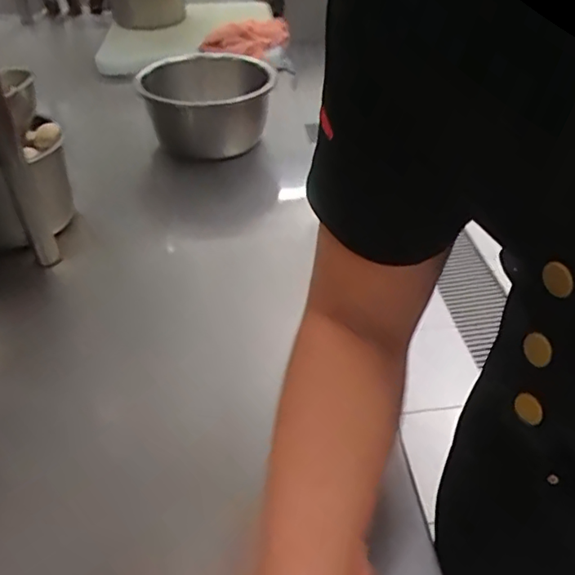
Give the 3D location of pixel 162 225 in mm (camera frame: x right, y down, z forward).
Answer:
(-172, -86, 785)

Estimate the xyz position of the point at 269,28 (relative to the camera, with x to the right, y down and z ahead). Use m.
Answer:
(-0.034, -0.496, 1.085)

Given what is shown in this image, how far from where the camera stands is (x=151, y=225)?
773 mm

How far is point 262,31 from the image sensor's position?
1.057 metres

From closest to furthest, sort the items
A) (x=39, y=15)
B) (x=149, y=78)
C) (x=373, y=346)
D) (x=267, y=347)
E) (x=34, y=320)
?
(x=373, y=346) < (x=34, y=320) < (x=149, y=78) < (x=267, y=347) < (x=39, y=15)

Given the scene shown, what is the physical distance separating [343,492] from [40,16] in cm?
133.3

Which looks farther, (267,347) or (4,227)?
(267,347)

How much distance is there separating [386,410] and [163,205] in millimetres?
519

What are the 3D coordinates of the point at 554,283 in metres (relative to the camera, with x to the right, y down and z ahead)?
(0.114, -0.002, 0.242)

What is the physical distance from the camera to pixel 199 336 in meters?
0.802

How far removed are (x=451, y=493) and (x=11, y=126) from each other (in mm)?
591

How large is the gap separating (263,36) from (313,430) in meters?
0.896

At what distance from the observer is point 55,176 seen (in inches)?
24.57

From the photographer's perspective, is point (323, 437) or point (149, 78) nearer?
point (323, 437)

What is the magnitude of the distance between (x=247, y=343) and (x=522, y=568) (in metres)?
0.465

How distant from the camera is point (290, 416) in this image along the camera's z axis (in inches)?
14.74

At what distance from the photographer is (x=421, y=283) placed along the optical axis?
0.377m

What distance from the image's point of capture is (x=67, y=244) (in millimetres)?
645

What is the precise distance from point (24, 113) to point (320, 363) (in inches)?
16.15

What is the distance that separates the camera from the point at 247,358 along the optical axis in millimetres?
854

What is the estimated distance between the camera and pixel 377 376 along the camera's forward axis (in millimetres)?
372

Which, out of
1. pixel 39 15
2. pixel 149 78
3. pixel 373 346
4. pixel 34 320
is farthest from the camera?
pixel 39 15
